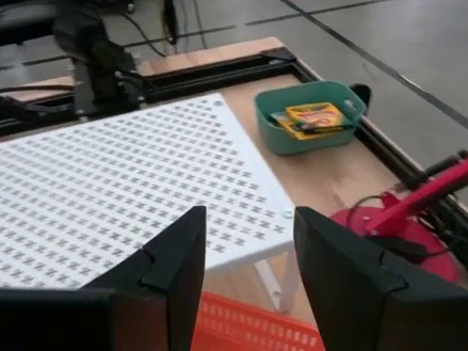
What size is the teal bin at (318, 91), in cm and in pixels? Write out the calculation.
Physical size ≈ 16.5 cm
Edge pixels: (259, 126), (365, 106)
Size in pixels = √((365 - 259)² + (126 - 106)²) = 108 px
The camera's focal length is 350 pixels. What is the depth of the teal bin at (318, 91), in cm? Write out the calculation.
Distance = focal length × physical size / size in pixels = 350 × 16.5 / 108 = 53.5 cm
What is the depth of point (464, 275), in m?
0.369
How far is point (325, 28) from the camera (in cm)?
308.4
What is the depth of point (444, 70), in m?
2.434
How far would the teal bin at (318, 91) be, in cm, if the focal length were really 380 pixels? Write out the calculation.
Distance = focal length × physical size / size in pixels = 380 × 16.5 / 108 = 58.1 cm
